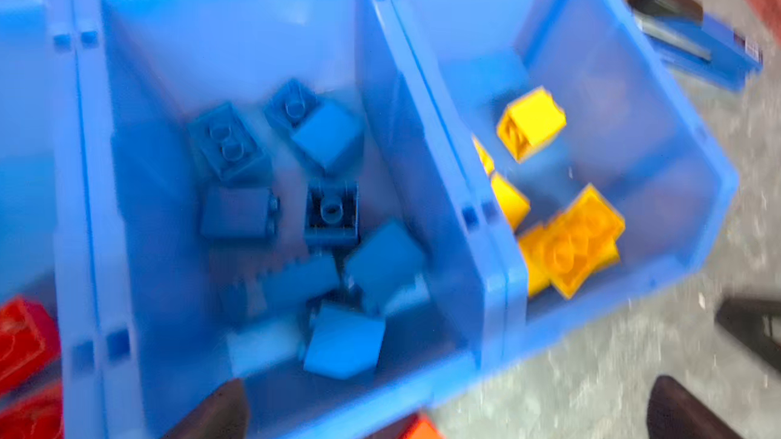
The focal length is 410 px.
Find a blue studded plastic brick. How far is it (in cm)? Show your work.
Position in the image: (348, 333)
Edges: (311, 335), (380, 352)
Apparent span = √((380 - 311)² + (352 - 335)²) = 71 px
True span ≈ 3.9 cm
Depth = focal length · true span / apparent span = 410 · 3.9 / 71 = 22.5 cm
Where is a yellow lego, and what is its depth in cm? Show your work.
Position in the image: (533, 119)
Edges: (503, 143), (555, 104)
Apparent span = √((555 - 503)² + (143 - 104)²) = 65 px
True span ≈ 4.9 cm
Depth = focal length · true span / apparent span = 410 · 4.9 / 65 = 30.9 cm
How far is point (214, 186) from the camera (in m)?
0.28
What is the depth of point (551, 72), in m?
0.34
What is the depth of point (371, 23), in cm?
24.2
